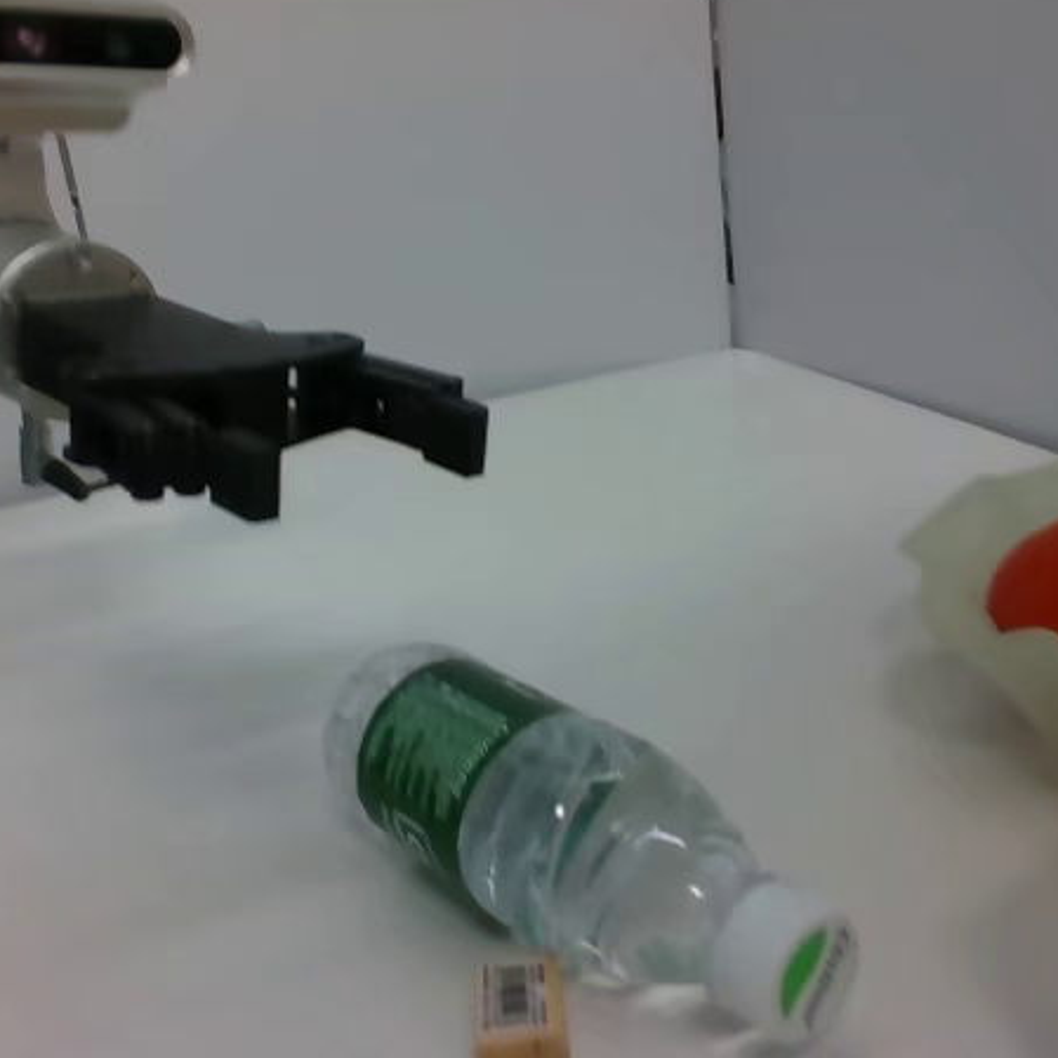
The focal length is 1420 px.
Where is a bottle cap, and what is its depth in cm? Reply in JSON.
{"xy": [785, 950], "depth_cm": 31.3}
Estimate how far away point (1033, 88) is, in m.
0.665
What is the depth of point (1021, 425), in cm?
72.9
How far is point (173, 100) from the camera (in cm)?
83.0
